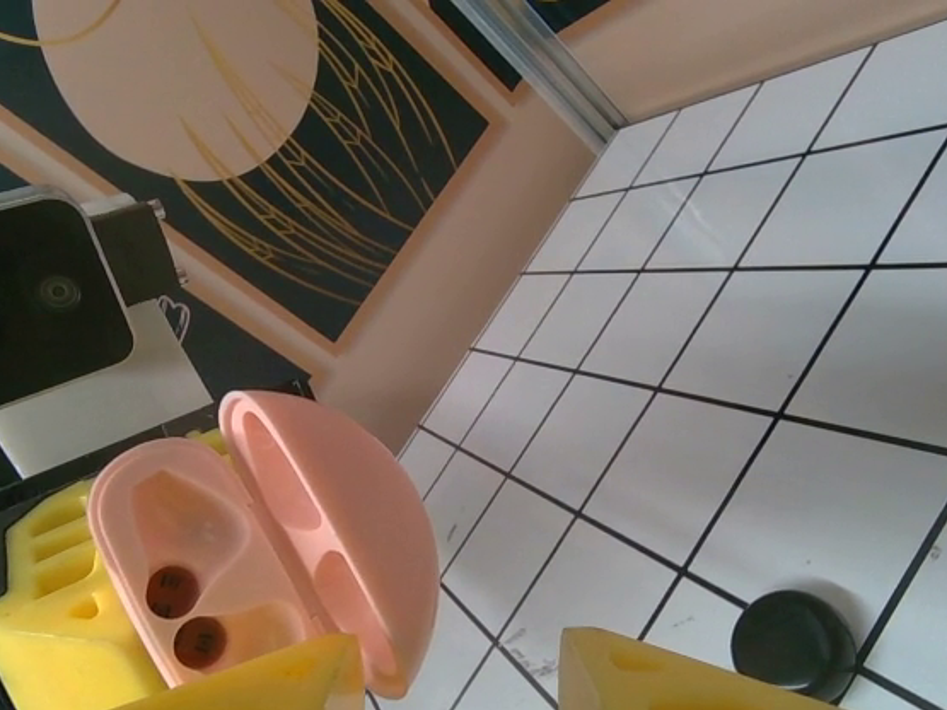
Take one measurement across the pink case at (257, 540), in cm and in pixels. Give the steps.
Actual size ≈ 4.7 cm
Endpoints: (92, 532), (435, 550)
Size in pixels = √((435 − 92)² + (550 − 532)²) = 343 px
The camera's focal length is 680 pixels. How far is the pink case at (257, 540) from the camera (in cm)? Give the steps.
Distance = focal length × actual size ÷ size in pixels = 680 × 4.7 ÷ 343 = 9.3 cm
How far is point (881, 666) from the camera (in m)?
0.261
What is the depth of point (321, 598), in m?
0.100
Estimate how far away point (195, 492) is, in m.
0.097
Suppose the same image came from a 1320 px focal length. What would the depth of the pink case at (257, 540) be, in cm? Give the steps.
Distance = focal length × actual size ÷ size in pixels = 1320 × 4.7 ÷ 343 = 18.1 cm
